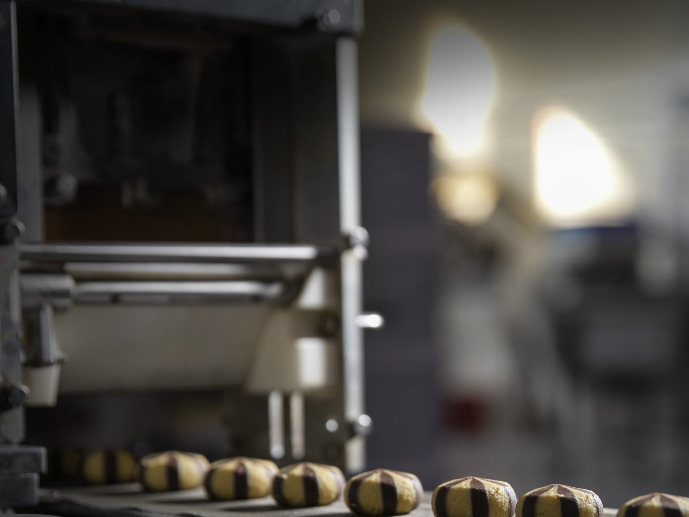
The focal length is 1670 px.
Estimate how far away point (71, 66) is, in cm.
112.2
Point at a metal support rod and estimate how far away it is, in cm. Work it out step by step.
Pixel: (349, 253)
Opposite edges: (345, 37), (355, 469)
Size in the image = √((355 − 345)² + (469 − 37)²) = 432 px
Actual size ≈ 30.4 cm
Distance from the camera = focal length × actual size / size in the image = 1670 × 30.4 / 432 = 117.5 cm
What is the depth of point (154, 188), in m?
1.163
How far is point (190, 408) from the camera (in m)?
1.247
